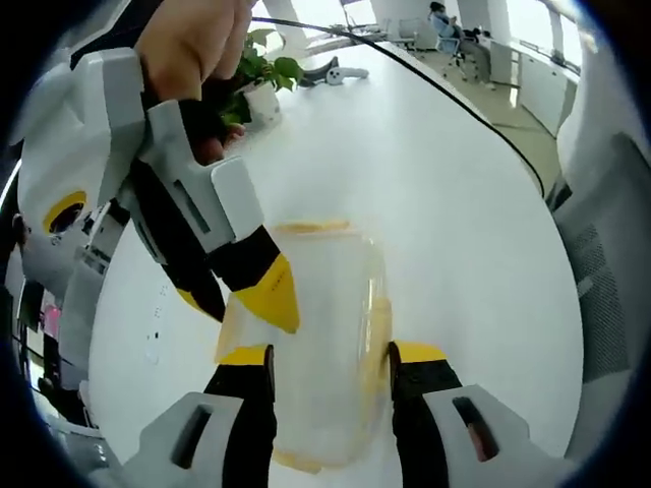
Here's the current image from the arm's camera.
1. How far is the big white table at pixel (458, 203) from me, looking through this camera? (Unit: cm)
22.0 cm or so.
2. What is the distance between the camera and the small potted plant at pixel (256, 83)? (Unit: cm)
Somewhere near 39.9 cm.
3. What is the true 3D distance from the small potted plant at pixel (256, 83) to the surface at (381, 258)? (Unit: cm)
roughly 50.9 cm
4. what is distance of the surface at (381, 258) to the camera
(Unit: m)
Close to 0.216 m.
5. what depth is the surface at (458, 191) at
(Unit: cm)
Approximately 22.9 cm.
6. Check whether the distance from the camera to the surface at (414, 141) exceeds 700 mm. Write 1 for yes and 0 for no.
0
